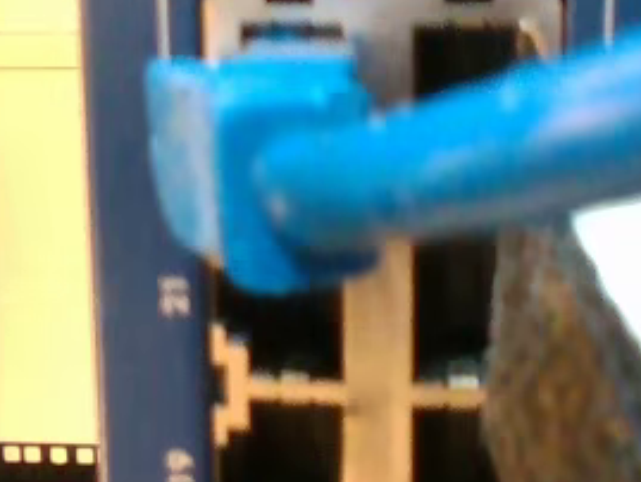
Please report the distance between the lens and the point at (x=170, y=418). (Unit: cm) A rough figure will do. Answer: 11 cm
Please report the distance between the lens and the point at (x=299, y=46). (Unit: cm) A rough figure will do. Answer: 10 cm
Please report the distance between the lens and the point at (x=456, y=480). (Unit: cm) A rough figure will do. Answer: 12 cm
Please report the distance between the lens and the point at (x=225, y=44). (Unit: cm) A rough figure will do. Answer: 10 cm
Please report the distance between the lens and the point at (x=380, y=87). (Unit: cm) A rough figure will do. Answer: 10 cm
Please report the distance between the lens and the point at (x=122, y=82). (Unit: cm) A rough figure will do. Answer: 11 cm
